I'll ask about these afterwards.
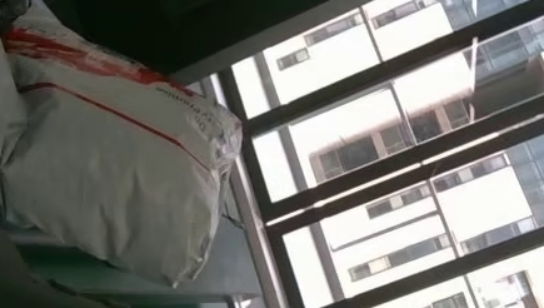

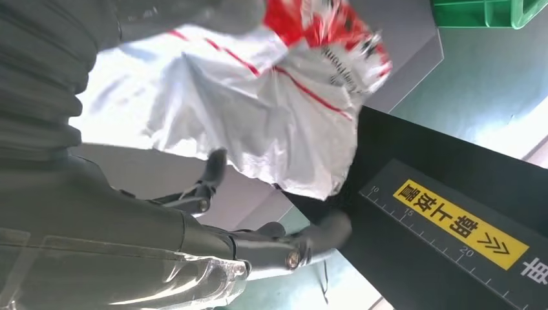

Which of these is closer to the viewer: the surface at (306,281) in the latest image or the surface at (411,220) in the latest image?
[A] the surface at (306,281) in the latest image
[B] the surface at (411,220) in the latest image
[B] the surface at (411,220) in the latest image
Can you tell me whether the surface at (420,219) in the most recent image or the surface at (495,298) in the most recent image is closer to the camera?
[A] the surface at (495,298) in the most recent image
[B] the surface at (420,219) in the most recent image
[A] the surface at (495,298) in the most recent image
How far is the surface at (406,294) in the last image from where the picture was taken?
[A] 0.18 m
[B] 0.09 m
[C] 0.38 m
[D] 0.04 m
[A] 0.18 m
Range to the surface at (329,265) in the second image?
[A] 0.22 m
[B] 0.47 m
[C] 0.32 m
[B] 0.47 m
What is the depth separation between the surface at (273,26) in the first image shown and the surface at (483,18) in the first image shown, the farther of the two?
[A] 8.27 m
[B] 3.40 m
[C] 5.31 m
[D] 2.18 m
[D] 2.18 m
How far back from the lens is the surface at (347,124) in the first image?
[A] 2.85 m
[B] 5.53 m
[A] 2.85 m
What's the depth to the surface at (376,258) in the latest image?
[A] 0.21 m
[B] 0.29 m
[A] 0.21 m
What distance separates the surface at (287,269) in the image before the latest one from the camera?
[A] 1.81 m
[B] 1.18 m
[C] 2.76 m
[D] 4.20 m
[C] 2.76 m
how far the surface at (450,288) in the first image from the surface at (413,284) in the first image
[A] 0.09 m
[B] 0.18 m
[B] 0.18 m
